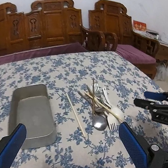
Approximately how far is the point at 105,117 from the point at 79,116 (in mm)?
83

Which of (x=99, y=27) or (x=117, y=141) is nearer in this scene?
(x=117, y=141)

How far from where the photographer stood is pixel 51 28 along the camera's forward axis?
122.1cm

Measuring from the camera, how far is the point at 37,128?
11.54 inches

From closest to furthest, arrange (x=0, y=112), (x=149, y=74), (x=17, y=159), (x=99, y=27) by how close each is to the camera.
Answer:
(x=17, y=159) < (x=0, y=112) < (x=149, y=74) < (x=99, y=27)

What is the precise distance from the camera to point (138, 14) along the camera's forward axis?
146.8 centimetres

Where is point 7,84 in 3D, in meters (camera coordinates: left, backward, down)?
(0.359, -0.455, -0.001)

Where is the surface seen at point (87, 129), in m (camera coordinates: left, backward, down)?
(-0.012, -0.308, 0.130)

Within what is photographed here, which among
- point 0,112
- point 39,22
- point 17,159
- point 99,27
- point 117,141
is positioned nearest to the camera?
point 17,159

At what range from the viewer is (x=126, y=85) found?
504 mm

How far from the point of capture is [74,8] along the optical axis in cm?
121.0

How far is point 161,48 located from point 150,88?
123.3 cm

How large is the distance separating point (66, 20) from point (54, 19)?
0.509 feet

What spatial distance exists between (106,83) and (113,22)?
130.6cm

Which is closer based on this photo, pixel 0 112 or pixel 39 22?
pixel 0 112

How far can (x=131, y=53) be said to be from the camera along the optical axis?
1.183 meters

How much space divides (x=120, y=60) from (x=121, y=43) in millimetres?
986

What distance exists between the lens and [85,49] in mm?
1243

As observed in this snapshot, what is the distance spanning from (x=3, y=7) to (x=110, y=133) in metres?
1.606

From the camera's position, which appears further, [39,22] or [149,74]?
[149,74]

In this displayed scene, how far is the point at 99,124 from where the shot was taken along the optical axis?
0.323m

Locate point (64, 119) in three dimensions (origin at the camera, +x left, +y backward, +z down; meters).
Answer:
(0.057, -0.333, 0.108)

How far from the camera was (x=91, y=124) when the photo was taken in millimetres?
326
